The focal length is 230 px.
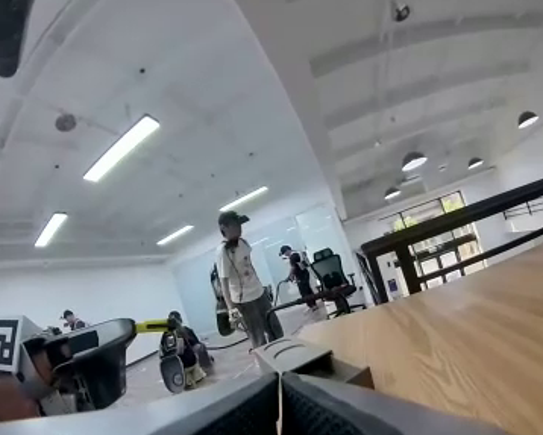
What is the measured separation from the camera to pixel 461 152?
5825mm

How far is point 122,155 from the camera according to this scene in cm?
232.1

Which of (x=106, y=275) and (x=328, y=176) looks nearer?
(x=328, y=176)

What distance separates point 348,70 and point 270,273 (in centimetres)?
470.5

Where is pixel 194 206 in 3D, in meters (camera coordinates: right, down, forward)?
(-2.097, -0.322, 6.203)

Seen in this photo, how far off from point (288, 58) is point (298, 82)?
0.762 ft

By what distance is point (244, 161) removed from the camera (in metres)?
5.164

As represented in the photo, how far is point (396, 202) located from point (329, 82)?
14.882ft

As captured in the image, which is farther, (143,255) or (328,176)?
(143,255)

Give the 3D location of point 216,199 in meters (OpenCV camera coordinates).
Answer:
(-1.492, -0.509, 6.180)

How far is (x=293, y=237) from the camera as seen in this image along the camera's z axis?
589.1cm

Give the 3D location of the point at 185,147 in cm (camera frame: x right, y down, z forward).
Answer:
(-153.9, -128.8, 405.0)

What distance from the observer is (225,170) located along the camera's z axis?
5.253 meters

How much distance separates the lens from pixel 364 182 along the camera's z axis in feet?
22.489

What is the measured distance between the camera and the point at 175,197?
556.7cm

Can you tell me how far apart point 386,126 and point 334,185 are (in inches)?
97.66

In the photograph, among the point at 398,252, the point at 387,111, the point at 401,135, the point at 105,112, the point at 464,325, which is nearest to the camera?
the point at 464,325

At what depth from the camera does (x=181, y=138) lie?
3790mm

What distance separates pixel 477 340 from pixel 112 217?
21.375 ft

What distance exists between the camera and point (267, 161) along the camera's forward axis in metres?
5.433

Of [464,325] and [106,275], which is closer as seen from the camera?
[464,325]

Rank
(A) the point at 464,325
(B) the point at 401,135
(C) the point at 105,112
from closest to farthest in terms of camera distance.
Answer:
1. (A) the point at 464,325
2. (C) the point at 105,112
3. (B) the point at 401,135

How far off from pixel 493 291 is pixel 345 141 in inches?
208.34
